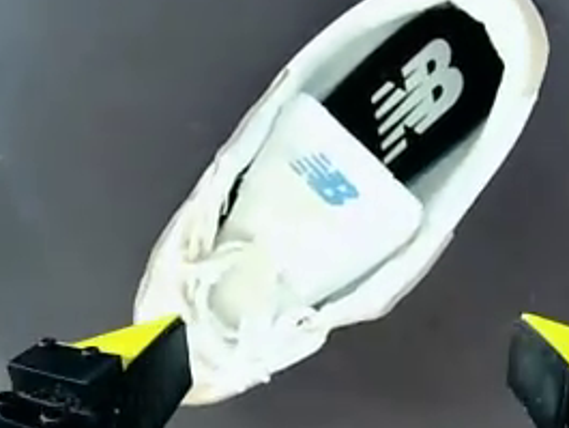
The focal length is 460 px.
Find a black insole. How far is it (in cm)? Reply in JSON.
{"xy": [415, 97], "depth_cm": 20.8}
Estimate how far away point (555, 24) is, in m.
0.239
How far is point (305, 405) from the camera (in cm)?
27.1
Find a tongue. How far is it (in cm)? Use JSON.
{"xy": [321, 205], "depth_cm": 16.4}
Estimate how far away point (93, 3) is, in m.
0.277
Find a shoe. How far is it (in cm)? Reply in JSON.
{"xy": [348, 173], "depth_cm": 16.2}
